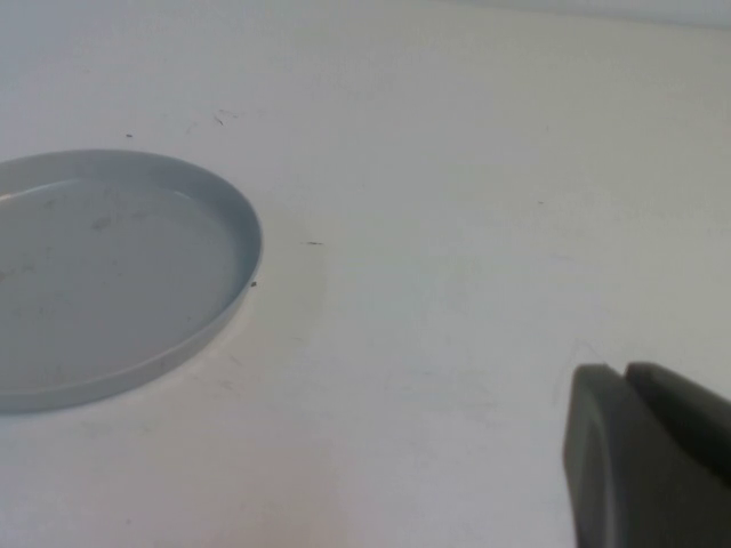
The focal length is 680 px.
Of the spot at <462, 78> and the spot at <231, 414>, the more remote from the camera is the spot at <462, 78>.
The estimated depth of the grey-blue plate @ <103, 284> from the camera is 0.33 m.
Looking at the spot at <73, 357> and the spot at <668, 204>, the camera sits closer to the spot at <73, 357>.
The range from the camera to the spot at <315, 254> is 0.36 m.
